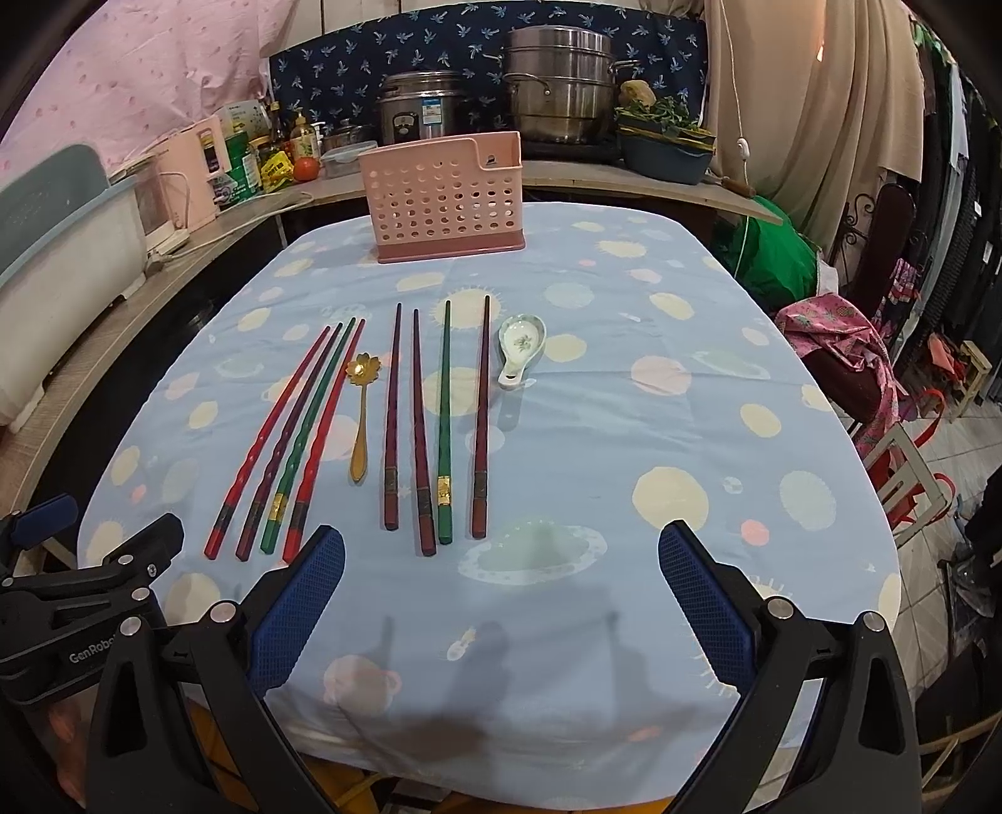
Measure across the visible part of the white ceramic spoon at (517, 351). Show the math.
Actual size ≈ 3.2 cm
Endpoints: (499, 351), (540, 351)
Apparent size = 540 − 499 = 41 px
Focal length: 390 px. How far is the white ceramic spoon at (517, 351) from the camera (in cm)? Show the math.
Depth = focal length × actual size / apparent size = 390 × 3.2 / 41 = 30.4 cm
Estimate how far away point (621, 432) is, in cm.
24.4
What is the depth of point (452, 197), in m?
0.39
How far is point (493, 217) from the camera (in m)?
0.41
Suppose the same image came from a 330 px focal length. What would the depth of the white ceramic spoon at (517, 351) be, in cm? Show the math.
Depth = focal length × actual size / apparent size = 330 × 3.2 / 41 = 25.8 cm
